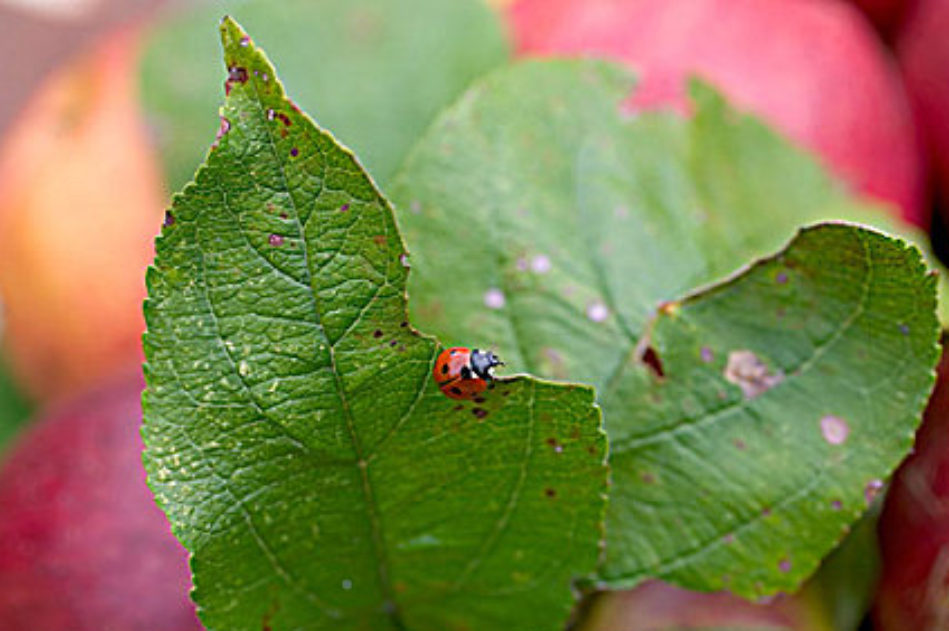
Q: The green leaf at (345, 424) or the apple at (72, 224): which one is nearer the camera?
A: green leaf
Q: How far does the camera sit from the spot at pixel (471, 486)? I need it in millimetres. Roughly is fine. Digits only.
A: 207
Q: What's the camera's distance to the spot at pixel (455, 278)? I need it in millimetres. Roughly is fine. Digits only.
A: 225
Q: How much farther off is the spot at pixel (603, 321) than the spot at pixel (278, 296)? I need it in millimetres. Roughly is fine. Digits only.
A: 39
Q: Distance, the apple at (72, 224) to the green leaf at (345, 424)? I need it in millimetres. Roughly is fine. Digits only.
A: 124
